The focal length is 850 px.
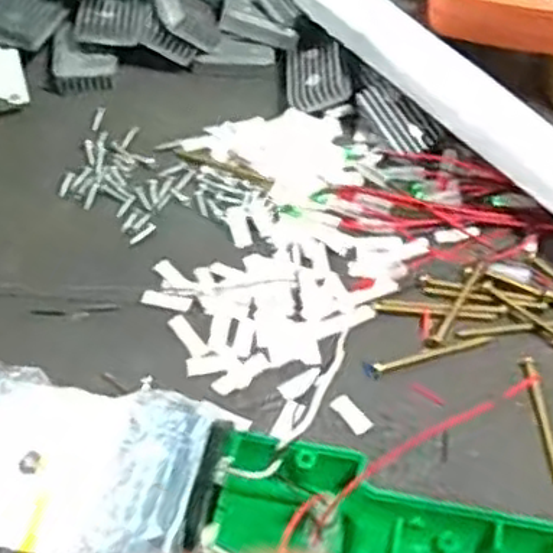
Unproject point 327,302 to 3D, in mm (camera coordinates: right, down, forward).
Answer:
(23, 11, 386)

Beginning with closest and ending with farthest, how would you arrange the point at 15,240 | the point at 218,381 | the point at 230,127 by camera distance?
the point at 218,381 → the point at 15,240 → the point at 230,127

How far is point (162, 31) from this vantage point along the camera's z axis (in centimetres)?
45.2

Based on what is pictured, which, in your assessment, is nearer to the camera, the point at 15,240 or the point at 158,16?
the point at 15,240

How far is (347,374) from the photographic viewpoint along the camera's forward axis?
0.368 meters

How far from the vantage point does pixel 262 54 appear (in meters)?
0.466

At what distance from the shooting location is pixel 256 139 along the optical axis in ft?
1.448

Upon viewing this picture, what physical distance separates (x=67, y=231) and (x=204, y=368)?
0.100m

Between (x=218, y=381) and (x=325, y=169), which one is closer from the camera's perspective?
(x=218, y=381)

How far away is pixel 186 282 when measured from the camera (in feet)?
1.267

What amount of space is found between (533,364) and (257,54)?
22.3 cm

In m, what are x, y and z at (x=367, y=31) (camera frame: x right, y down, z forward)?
(0.049, -0.131, 0.441)

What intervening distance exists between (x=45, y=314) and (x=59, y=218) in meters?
0.053

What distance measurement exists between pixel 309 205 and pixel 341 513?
15.2 cm

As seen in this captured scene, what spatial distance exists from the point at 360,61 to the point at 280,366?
0.176m

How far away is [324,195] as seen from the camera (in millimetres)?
417

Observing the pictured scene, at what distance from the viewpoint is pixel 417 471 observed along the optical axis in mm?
346

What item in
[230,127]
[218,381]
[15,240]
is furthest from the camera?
[230,127]

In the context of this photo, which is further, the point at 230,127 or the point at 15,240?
the point at 230,127

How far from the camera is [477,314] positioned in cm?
38.6

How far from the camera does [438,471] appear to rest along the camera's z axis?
347 millimetres

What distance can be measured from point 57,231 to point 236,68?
0.142m

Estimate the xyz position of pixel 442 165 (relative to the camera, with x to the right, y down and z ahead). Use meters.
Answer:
(0.084, -0.056, 0.421)
